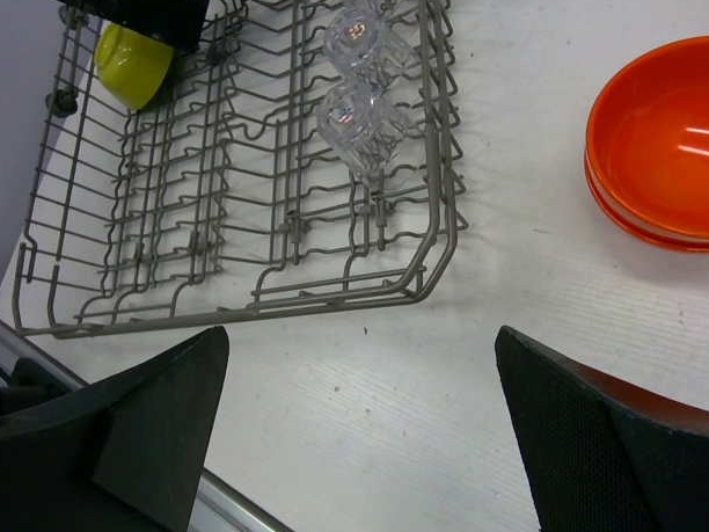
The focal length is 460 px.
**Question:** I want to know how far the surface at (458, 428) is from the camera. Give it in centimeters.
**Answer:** Estimated at 30.7 centimeters.

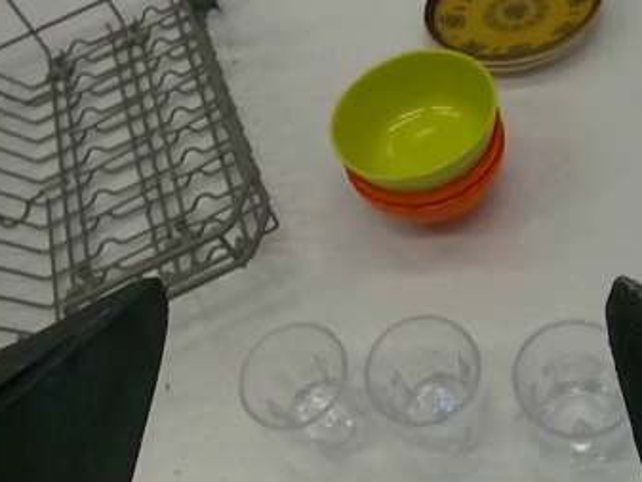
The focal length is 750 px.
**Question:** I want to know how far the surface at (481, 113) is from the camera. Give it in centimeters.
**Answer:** Estimated at 49.4 centimeters.

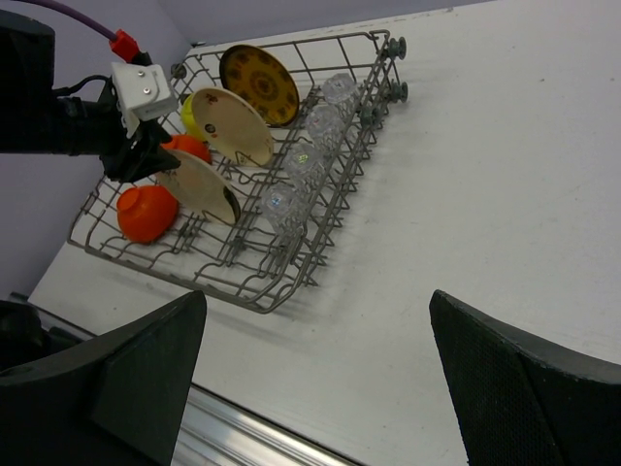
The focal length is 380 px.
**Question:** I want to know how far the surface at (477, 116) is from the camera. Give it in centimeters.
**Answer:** Estimated at 51.1 centimeters.

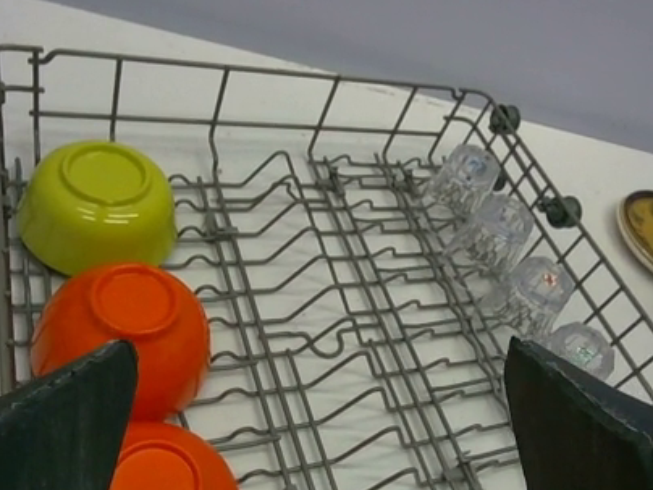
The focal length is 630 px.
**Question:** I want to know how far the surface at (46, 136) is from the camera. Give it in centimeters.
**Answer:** Estimated at 52.4 centimeters.

